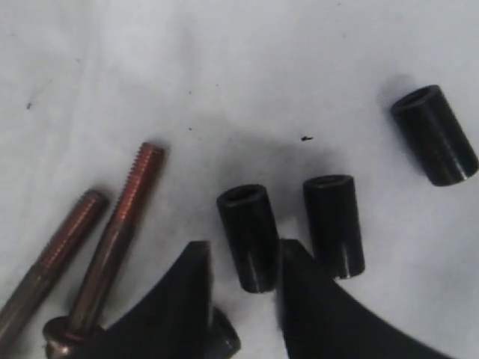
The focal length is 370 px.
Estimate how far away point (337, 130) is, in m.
0.147
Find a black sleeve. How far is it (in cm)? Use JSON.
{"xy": [248, 225], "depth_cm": 12.4}
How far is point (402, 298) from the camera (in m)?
0.160
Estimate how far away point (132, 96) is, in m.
0.132
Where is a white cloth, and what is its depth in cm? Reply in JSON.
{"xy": [225, 67], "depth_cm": 13.7}
